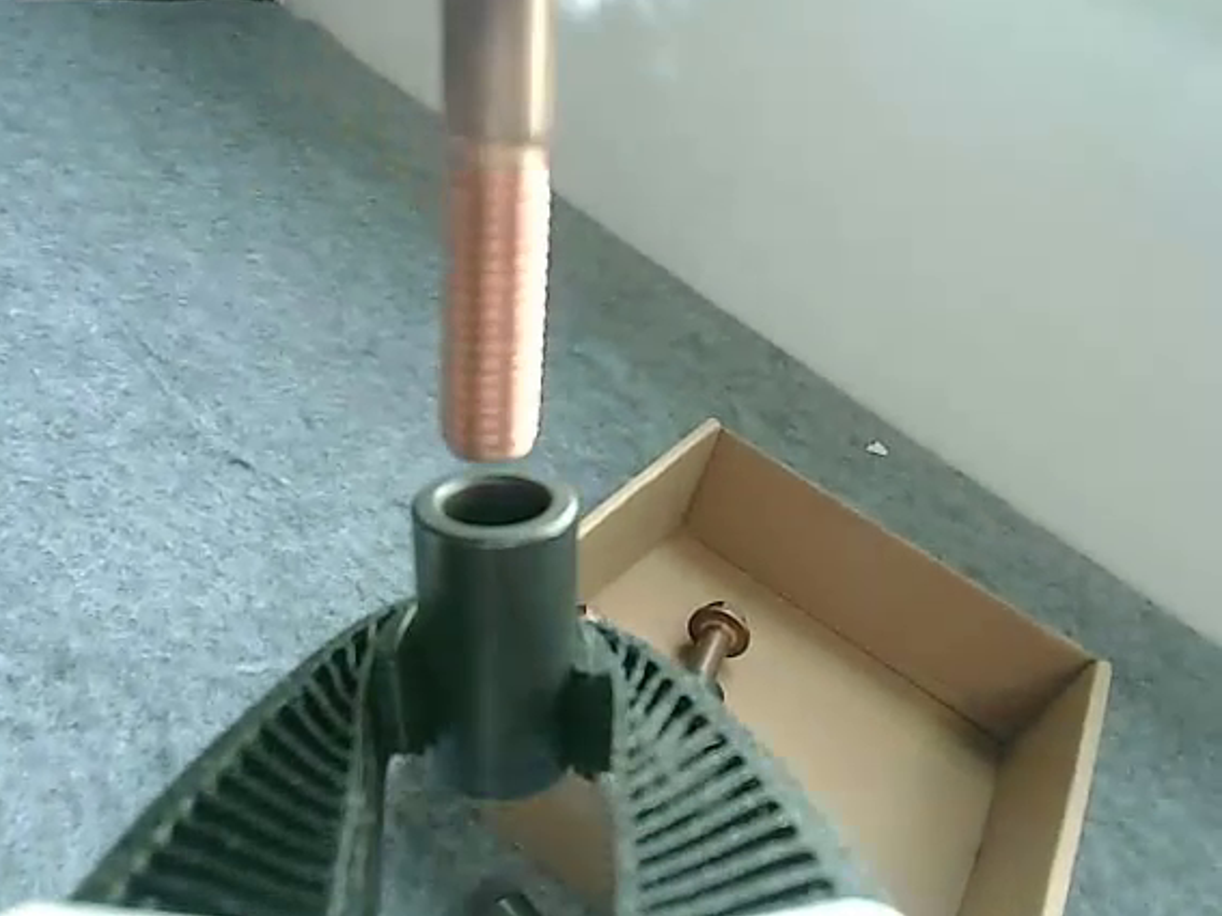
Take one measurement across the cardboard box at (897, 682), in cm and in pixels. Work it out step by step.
Physical size ≈ 15.7 cm
Edges: (667, 455), (1073, 857)
Apparent size = √((1073 - 667)² + (857 - 455)²) = 571 px
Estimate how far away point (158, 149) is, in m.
0.503
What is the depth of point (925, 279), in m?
0.457
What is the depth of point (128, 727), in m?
0.253
